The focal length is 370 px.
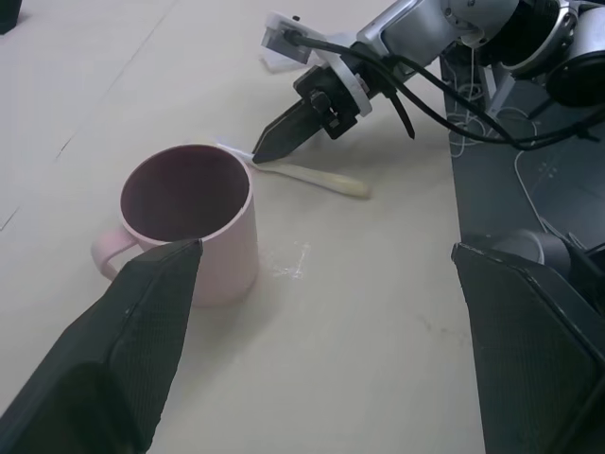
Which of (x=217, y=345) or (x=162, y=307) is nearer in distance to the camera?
(x=162, y=307)

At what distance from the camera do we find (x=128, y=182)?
0.733 feet

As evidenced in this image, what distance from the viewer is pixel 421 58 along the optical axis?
0.320 meters

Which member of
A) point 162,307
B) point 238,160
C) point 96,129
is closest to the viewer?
point 162,307

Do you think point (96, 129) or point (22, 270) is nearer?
point (22, 270)

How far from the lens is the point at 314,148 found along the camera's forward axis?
393mm

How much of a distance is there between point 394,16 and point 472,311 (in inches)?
11.58

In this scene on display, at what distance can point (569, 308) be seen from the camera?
6.4cm

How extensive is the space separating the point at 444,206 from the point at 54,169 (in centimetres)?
39.6

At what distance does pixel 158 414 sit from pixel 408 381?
23.1cm

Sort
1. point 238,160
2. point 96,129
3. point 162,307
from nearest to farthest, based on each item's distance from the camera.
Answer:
1. point 162,307
2. point 238,160
3. point 96,129

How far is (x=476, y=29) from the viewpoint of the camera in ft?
1.010

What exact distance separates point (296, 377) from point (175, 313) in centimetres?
20.5

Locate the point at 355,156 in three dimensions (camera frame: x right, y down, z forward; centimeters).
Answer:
(5.5, -7.5, 38.7)

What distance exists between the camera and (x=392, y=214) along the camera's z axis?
0.348 meters

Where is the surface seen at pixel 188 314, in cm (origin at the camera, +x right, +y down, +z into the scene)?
(-2.9, 2.2, 9.5)

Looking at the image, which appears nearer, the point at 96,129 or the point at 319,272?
the point at 319,272

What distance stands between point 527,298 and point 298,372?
0.726 ft

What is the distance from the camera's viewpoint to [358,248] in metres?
0.328

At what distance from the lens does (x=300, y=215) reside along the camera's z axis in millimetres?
346

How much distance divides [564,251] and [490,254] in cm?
41.2

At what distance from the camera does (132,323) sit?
0.206 feet

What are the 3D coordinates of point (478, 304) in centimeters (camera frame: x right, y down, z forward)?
(4.2, 1.8, 8.8)
